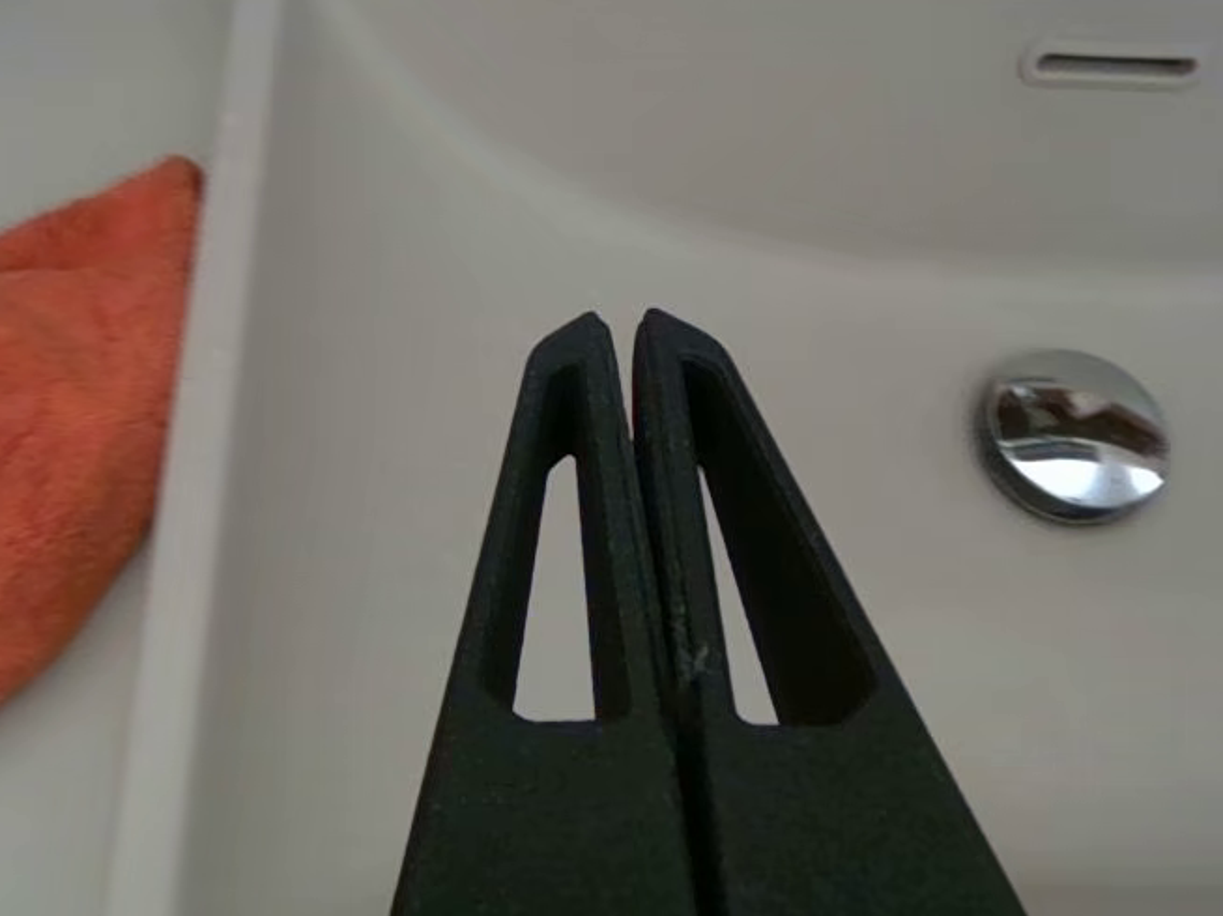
The chrome drain plug is approximately 0.07 m in width.
